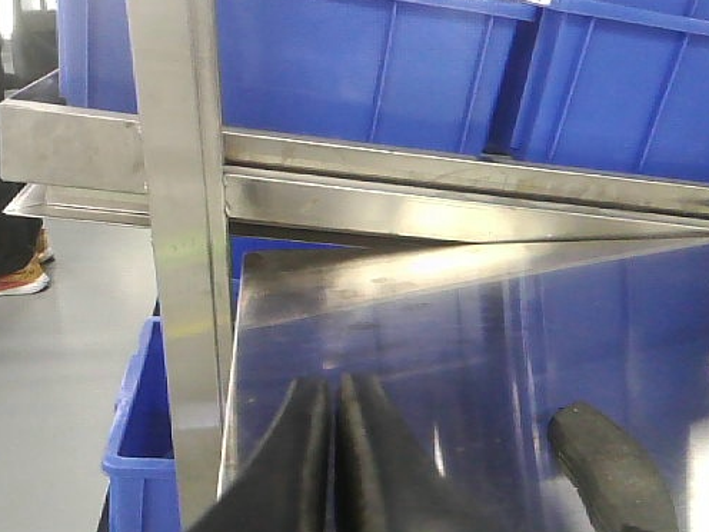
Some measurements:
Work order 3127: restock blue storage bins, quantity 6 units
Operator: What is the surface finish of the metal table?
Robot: Smooth, shiny and reflective
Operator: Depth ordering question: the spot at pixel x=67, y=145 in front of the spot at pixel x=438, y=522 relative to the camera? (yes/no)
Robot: no
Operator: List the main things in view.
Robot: Blue bins, metal frame and table, dark rounded object, gripper fingers, a person's shoe
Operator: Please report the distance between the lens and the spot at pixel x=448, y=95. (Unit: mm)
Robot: around 737 mm
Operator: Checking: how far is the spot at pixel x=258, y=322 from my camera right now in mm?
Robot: around 503 mm
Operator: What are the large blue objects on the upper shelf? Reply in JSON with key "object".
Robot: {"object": "plastic bins"}
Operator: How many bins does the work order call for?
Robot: The work order calls for 6 units.
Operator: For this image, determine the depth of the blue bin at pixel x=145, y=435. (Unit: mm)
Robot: around 896 mm
